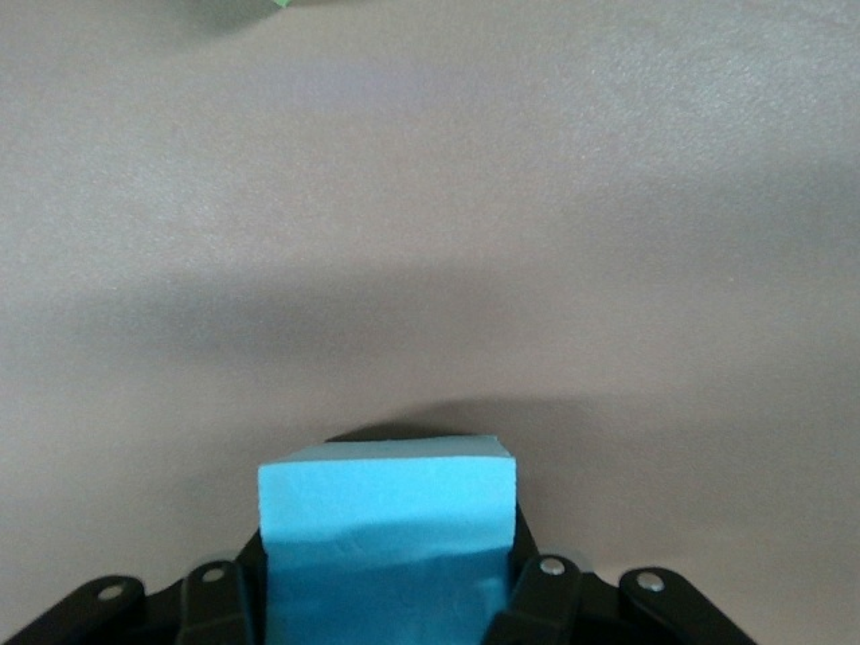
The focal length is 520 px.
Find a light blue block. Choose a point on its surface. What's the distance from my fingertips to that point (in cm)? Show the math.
Where the fingertips would meet: pixel (398, 513), depth ≈ 16.4 cm
Light blue block: pixel (390, 534), depth ≈ 12.2 cm
Forward = object depth - fingertip depth = 12.2 - 16.4 = -4.2 cm
Right of the fingertips ≈ 0.1 cm
Down from the fingertips ≈ -1.0 cm
Total distance = sqrt(forward^2 + right^2 + down^2) = sqrt((-4.2)^2 + 0.1^2 + (-1.0)^2) = 4.3 cm
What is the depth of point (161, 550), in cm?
20.1
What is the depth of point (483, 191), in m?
0.159
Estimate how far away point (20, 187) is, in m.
0.176
